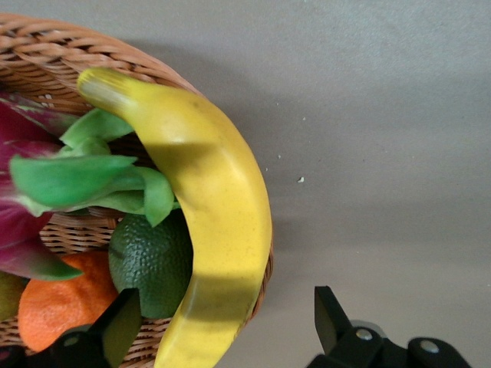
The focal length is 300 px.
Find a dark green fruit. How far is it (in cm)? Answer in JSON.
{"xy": [153, 261], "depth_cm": 17.5}
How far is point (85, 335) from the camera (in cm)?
10.9
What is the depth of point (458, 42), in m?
0.191
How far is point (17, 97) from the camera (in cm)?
15.9
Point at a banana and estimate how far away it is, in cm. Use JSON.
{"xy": [211, 222], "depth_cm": 12.4}
